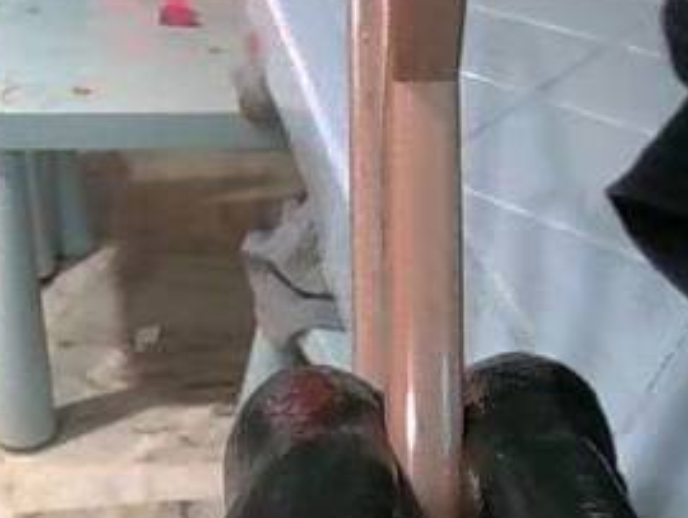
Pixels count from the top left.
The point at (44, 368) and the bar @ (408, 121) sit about 118.3 cm from each other.
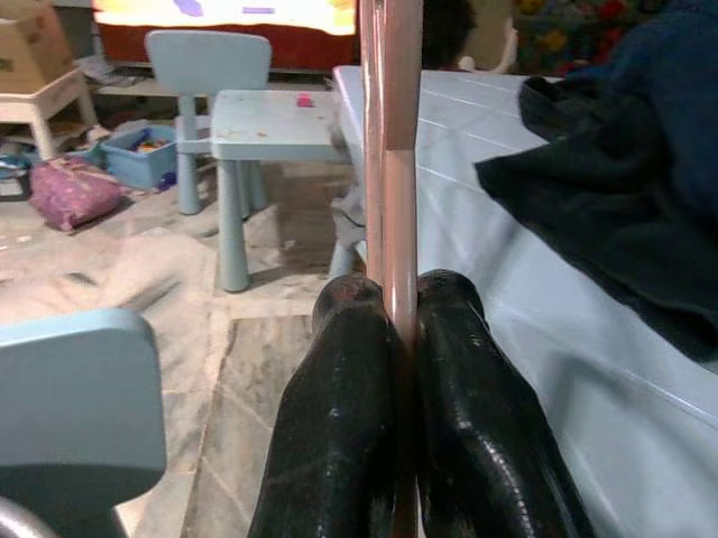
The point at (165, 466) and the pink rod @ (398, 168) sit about 37.8 cm from each other.
